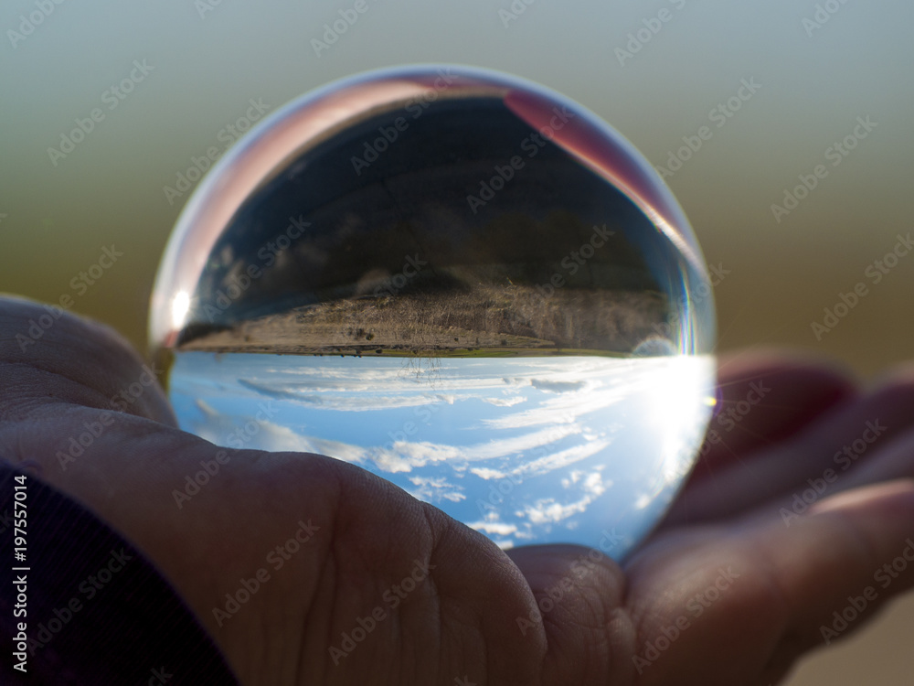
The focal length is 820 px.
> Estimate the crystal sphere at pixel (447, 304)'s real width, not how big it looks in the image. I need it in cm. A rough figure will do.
8cm
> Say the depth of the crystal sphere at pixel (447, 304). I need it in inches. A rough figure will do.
4in
